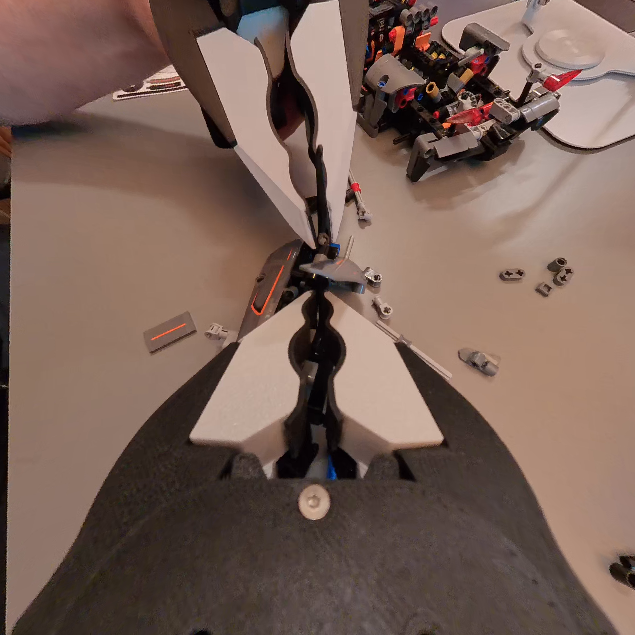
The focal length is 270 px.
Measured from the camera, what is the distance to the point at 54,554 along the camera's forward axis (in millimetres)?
139

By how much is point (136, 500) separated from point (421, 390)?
0.072m

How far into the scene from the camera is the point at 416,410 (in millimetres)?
71

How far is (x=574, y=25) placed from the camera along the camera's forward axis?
11.27 inches

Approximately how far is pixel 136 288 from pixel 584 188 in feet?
1.176

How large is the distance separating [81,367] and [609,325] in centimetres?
34.6

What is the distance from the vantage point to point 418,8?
0.213 metres

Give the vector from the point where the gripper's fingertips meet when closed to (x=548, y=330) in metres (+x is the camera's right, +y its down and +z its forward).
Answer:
(0.150, 0.023, 0.021)

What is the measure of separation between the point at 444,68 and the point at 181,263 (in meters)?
0.262

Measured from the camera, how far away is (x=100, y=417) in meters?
0.164

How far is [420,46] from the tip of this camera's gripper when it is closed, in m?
0.269

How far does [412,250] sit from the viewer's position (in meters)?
0.200

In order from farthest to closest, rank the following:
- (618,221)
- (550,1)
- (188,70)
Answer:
(550,1)
(618,221)
(188,70)

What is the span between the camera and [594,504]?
139 millimetres

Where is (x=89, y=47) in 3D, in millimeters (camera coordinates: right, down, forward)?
(-169, -200, 198)

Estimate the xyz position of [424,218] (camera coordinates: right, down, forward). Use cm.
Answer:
(8.4, -7.8, 21.0)

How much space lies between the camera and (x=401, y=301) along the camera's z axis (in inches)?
7.30

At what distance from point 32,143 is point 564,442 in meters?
0.491

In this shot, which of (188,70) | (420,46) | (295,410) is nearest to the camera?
(295,410)

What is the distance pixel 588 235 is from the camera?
0.650 feet

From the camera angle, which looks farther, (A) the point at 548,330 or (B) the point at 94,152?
(B) the point at 94,152

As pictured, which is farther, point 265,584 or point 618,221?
point 618,221

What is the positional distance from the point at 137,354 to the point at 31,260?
129 mm

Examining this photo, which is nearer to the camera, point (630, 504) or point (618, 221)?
point (630, 504)

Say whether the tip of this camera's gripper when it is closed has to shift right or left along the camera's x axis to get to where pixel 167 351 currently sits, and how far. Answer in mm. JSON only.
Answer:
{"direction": "left", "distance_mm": 101}

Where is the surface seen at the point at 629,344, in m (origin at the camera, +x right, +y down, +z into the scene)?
(0.197, 0.017, 0.168)

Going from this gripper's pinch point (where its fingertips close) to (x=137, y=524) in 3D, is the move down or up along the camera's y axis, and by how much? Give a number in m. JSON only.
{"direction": "down", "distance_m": 0.053}
